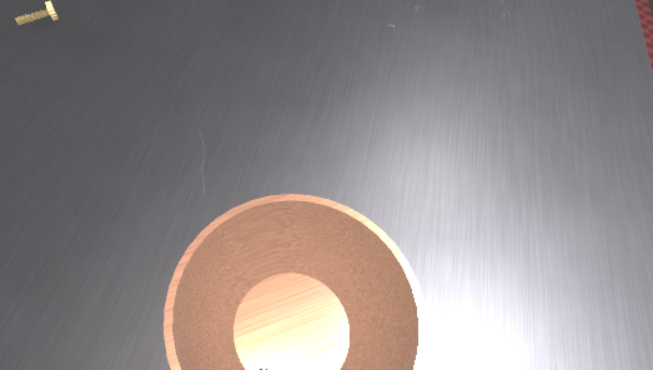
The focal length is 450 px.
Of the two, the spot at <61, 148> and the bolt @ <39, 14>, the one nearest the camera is the spot at <61, 148>.
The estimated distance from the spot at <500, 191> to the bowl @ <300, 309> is 4.5 in.
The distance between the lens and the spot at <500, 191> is 9.3 in.
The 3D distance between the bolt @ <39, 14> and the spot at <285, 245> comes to 8.7 in.
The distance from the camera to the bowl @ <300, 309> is 7.5 in.
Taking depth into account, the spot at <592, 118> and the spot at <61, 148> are 11.2 in apart.
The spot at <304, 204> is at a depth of 7.2 in.
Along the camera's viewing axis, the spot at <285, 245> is 7.7 in out.
